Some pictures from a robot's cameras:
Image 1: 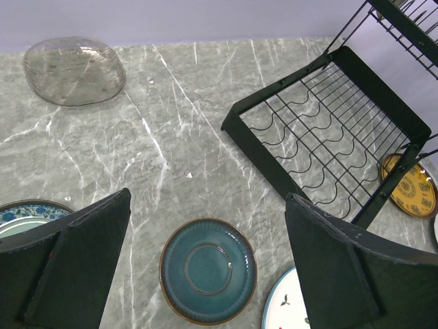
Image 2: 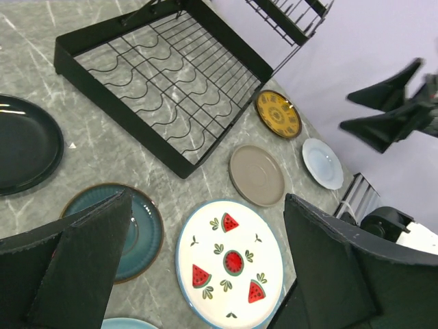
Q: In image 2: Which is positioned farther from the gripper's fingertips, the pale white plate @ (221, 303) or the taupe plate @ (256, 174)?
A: the taupe plate
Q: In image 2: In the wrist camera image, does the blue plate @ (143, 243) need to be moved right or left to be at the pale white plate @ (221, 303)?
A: right
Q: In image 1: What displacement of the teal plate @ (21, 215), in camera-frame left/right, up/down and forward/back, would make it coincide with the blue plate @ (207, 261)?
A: right: 0.232 m, down: 0.074 m, forward: 0.051 m
